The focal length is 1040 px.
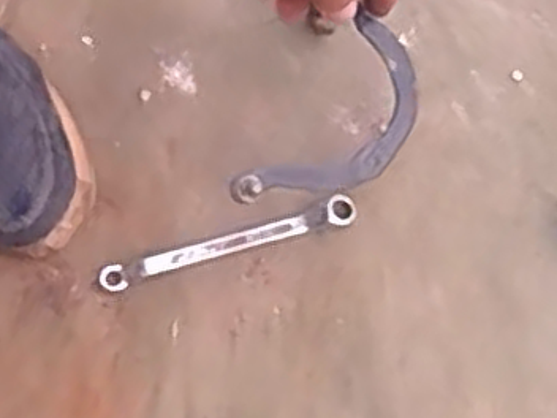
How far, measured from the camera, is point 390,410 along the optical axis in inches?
21.38

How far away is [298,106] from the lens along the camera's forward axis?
0.586 metres

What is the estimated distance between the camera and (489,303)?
556mm

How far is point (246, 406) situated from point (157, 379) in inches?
1.92

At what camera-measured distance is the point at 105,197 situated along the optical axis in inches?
22.63

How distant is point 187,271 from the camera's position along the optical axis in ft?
1.854

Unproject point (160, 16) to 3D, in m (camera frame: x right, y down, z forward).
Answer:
(-0.067, -0.110, 0.599)

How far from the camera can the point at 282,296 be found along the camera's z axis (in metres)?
0.563

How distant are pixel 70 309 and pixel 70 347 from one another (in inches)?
0.81

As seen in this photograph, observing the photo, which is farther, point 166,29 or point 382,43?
point 166,29

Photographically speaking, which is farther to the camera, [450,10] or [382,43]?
[450,10]

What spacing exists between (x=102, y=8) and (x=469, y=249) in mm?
249

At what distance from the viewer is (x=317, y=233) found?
568 mm

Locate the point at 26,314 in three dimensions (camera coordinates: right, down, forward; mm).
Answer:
(-134, 56, 557)

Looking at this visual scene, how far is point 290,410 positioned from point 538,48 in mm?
250

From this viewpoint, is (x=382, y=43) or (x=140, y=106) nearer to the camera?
(x=382, y=43)

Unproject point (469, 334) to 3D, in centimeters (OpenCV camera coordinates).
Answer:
(10.1, 6.7, 55.2)

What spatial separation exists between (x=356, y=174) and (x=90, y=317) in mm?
163

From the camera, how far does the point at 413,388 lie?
1.785 feet

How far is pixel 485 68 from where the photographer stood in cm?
59.3

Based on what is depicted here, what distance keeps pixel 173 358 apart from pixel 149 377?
1.6 centimetres
